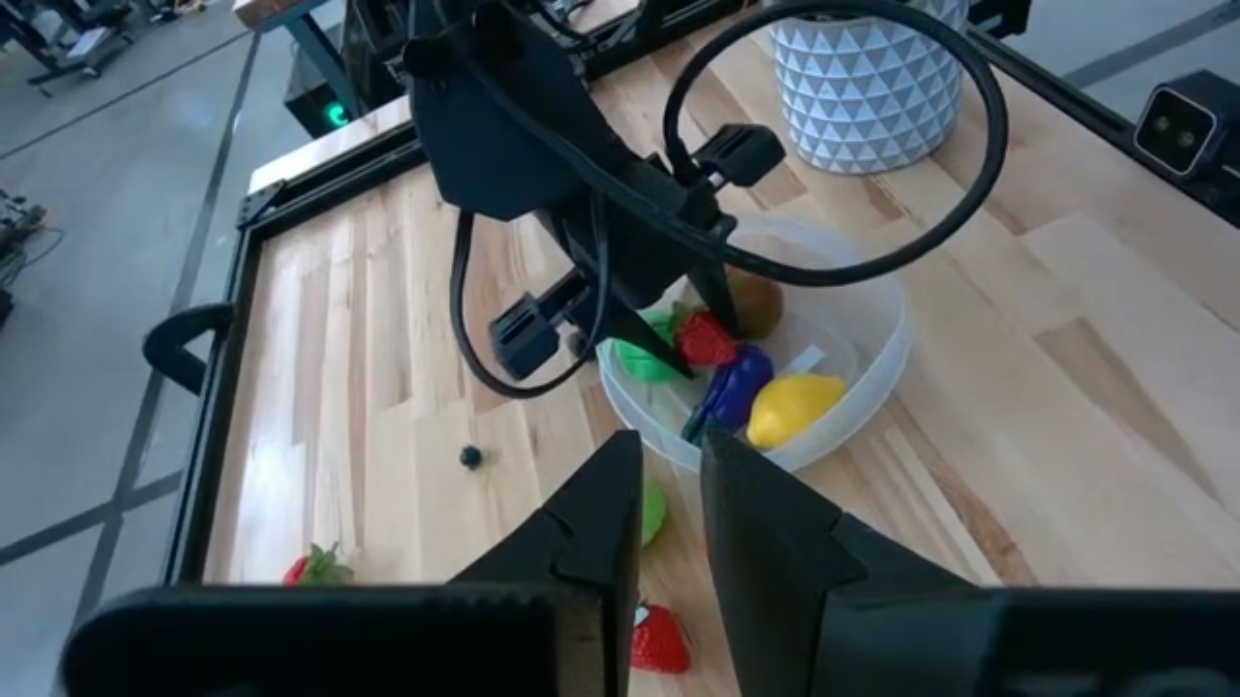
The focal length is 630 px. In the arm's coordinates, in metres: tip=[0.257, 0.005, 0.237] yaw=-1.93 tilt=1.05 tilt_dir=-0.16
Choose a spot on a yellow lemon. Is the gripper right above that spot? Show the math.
Yellow lemon: pixel (799, 397)
Where the gripper would land: below the picture
Gap right in the picture ≈ 0.017 m
Gap up in the picture ≈ 0.134 m
Picture right, in the arm's axes = (cos(yaw), sin(yaw)) = (cos(-1.93), sin(-1.93)) = (-0.352, -0.936)
Picture up, in the arm's axes = (-sin(yaw), cos(yaw)) = (0.936, -0.352)
Move = gap right × picture right + gap up × picture up = 0.017 × (-0.352, -0.936) + 0.134 × (0.936, -0.352) = (0.119, -0.063) m
Target = tip + move = (0.257, 0.005) + (0.119, -0.063) = (0.376, -0.058) m
Length of the move = √(0.119² + (-0.063)²) = 0.135 m
Lined up (within 0.02 m)? 0.135 ≥ 0.02, so no
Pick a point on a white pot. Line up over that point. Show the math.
White pot: pixel (867, 74)
Where the gripper would land: below the picture
Gap right in the picture ≈ 0.104 m
Gap up in the picture ≈ 0.346 m
Picture right, in the arm's axes = (cos(yaw), sin(yaw)) = (cos(-1.93), sin(-1.93)) = (-0.352, -0.936)
Picture up, in the arm's axes = (-sin(yaw), cos(yaw)) = (0.936, -0.352)
Move = gap right × picture right + gap up × picture up = 0.104 × (-0.352, -0.936) + 0.346 × (0.936, -0.352) = (0.287, -0.219) m
Target = tip + move = (0.257, 0.005) + (0.287, -0.219) = (0.544, -0.214) m
Length of the move = √(0.287² + (-0.219)²) = 0.361 m
Lined up before moving (within 0.02 m)? 0.361 ≥ 0.02, so no
